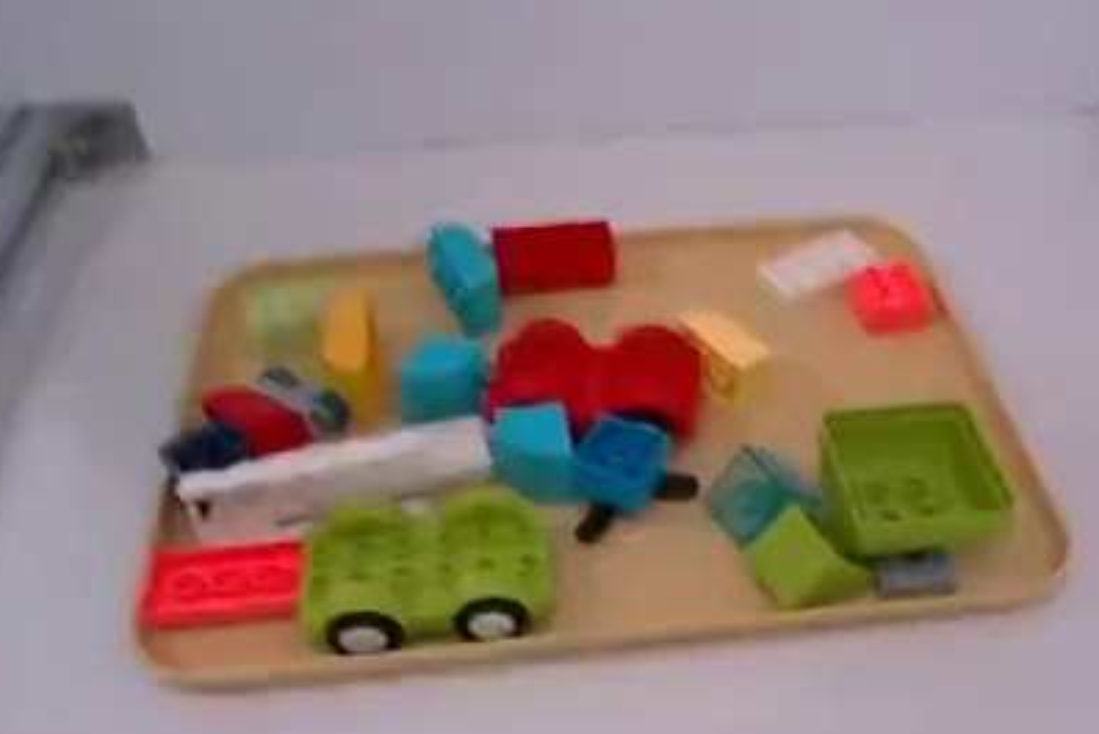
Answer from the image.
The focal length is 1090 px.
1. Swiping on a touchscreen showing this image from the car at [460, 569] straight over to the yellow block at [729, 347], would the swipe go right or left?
Right
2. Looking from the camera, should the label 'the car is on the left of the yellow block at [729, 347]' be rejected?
No
